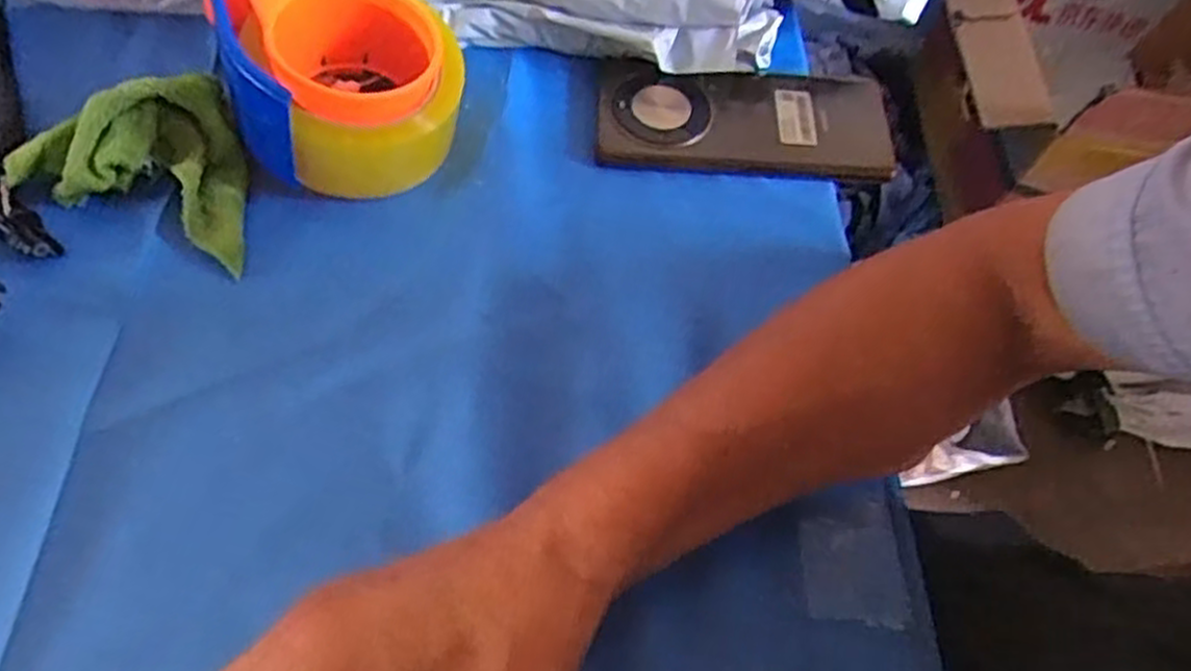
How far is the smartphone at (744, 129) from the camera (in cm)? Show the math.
Opposite edges: (598, 112), (890, 133)
Physical size across the line of sight ~ 16.3 cm
Size in the image = sqrt((890 - 598)**2 + (133 - 112)**2) = 293 px
Focal length ~ 820 px
Depth = focal length * physical size / size in the image = 820 * 16.3 / 293 = 45.6 cm
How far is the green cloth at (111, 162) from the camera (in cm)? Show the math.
Opposite edges: (0, 177), (249, 177)
Physical size across the line of sight ~ 11.9 cm
Size in the image = 249 - 0 = 249 px
Depth = focal length * physical size / size in the image = 820 * 11.9 / 249 = 39.2 cm
